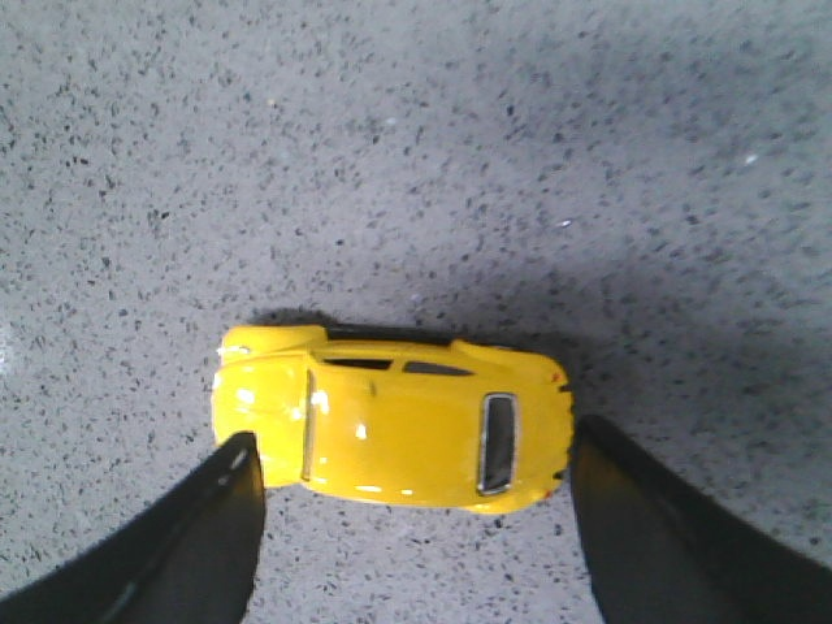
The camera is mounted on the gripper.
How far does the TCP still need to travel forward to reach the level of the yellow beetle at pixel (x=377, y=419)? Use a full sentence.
The forward offset of the yellow beetle at pixel (x=377, y=419) from the gripper's fingertips along the tool axis is 4.6 cm.

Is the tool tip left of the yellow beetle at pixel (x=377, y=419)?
nope

